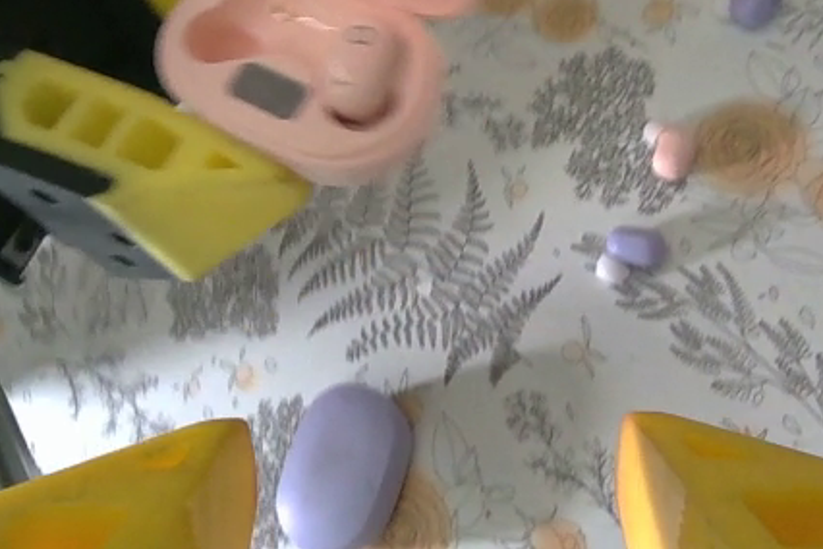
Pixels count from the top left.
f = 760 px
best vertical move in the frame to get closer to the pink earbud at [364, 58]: up
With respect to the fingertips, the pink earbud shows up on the left side of the frame.
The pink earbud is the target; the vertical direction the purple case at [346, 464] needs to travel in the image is up.
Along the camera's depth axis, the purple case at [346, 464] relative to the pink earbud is farther.
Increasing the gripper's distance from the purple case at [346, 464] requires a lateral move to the right.
